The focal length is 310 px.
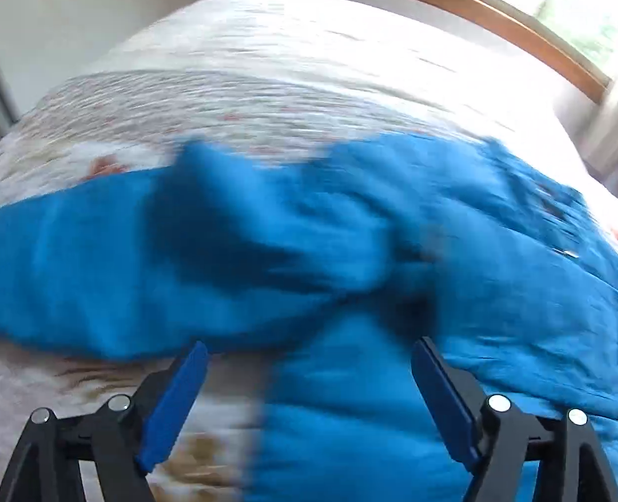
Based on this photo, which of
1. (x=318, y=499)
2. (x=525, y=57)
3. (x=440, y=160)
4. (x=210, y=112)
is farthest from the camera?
(x=525, y=57)

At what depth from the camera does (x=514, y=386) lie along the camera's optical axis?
0.16 meters

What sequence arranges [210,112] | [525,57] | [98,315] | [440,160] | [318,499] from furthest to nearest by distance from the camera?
[525,57], [210,112], [440,160], [98,315], [318,499]

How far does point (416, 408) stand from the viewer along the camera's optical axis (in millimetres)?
152

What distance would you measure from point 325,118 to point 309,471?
31.9 cm

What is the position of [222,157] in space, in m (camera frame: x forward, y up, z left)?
(0.196, 0.064, 0.059)

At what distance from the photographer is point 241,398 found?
0.17 m

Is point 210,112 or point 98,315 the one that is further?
point 210,112

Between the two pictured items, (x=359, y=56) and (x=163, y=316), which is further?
(x=359, y=56)

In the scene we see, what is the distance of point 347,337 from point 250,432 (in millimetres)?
83

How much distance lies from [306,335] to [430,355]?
0.288 ft

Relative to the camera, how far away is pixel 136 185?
215 millimetres

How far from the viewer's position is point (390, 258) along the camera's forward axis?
19.7cm

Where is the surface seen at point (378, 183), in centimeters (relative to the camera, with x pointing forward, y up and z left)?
(23.1, 5.3, -5.4)

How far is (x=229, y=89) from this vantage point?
328 millimetres

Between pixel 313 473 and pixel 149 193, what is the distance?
219 mm

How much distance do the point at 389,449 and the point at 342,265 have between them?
11.1 cm

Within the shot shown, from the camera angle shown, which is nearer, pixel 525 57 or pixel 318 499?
pixel 318 499

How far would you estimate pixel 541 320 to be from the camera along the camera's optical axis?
0.610ft

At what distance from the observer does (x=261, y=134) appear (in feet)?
0.94

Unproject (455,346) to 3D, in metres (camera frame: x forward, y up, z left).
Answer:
(0.174, -0.060, -0.094)

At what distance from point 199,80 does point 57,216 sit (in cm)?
25.0

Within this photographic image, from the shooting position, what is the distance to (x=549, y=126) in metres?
0.46
